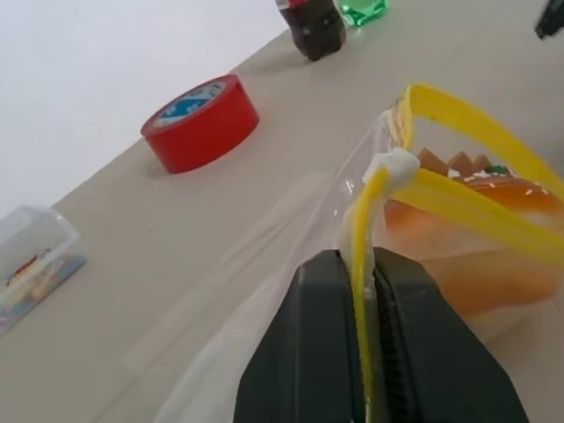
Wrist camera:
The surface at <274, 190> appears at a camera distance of 0.355 m.
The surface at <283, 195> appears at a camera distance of 0.342 m.
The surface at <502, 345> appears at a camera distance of 0.163 m.
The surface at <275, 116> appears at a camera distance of 0.482 m.
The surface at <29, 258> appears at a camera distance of 0.447 m.
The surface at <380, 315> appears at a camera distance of 0.076 m.
